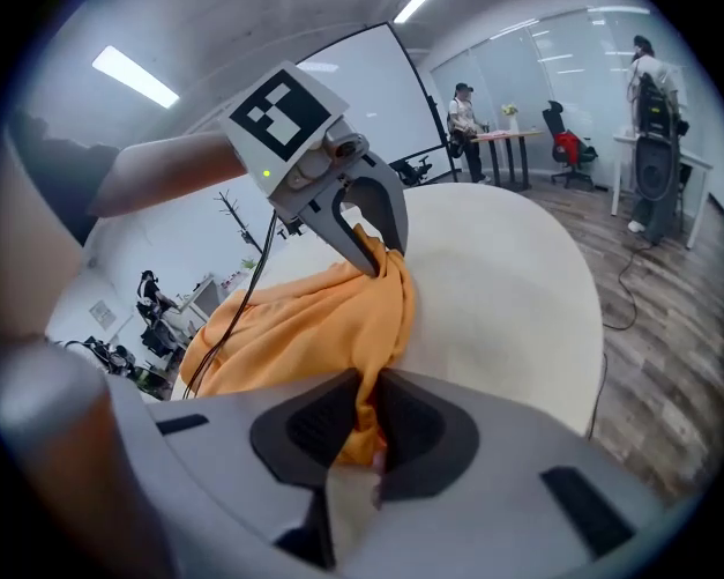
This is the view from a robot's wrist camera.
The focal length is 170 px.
shallower of the spot at pixel (482, 216) and the spot at pixel (277, 179) ... The spot at pixel (277, 179)
range to the spot at pixel (531, 269) ... 13 centimetres
distance from the spot at pixel (277, 179) to the spot at pixel (531, 269) ... 25 centimetres
line length the spot at pixel (500, 333) to the spot at pixel (482, 216) ... 23 centimetres
the spot at pixel (520, 347) depth from viewpoint ... 10 centimetres
